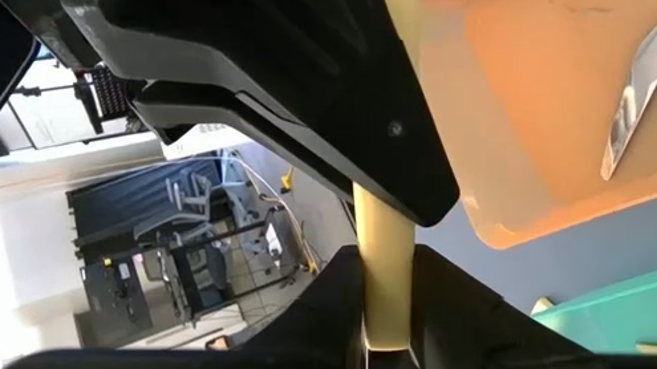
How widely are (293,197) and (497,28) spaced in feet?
9.704

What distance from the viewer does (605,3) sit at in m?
0.234

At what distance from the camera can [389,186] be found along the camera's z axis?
3.42 inches

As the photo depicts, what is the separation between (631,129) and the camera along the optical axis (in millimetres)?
237

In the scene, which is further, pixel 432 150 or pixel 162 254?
pixel 162 254

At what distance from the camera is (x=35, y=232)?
3815mm

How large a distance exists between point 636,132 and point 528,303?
0.164 metres

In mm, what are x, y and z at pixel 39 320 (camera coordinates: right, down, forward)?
(-2444, 1150, 3670)

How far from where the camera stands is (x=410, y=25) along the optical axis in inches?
3.44

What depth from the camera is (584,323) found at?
297 millimetres

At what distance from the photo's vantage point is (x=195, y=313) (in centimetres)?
316.6

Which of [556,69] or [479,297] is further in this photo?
[556,69]

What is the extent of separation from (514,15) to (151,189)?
425.6 centimetres

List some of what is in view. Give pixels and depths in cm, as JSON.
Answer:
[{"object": "yellow handle", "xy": [386, 256], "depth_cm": 9.3}]

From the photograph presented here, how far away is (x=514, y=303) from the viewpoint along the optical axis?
14.03 inches

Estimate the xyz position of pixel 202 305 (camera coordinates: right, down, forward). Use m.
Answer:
(-0.943, 0.910, 3.237)

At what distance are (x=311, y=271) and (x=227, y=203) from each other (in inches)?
56.14

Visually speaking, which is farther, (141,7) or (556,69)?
(556,69)
